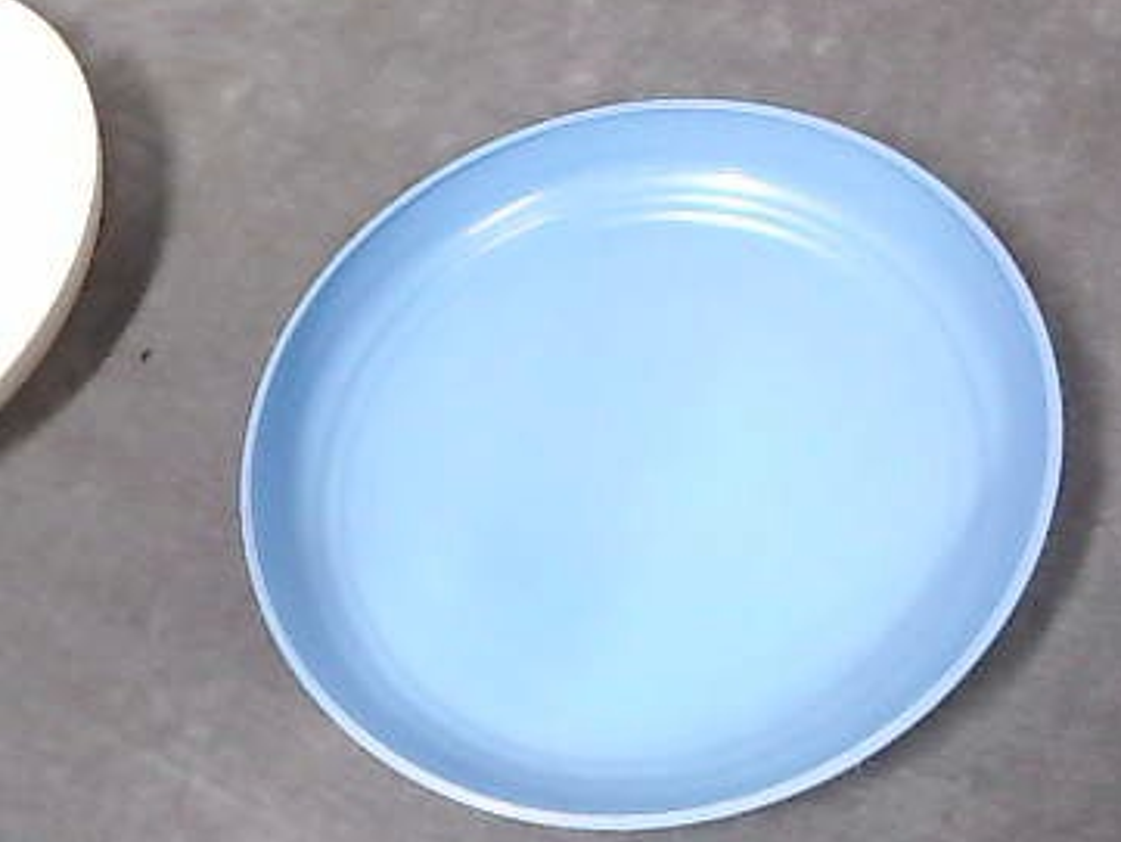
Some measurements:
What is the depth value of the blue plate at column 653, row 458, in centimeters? around 36.3 cm
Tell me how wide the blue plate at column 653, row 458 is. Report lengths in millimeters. around 196 mm
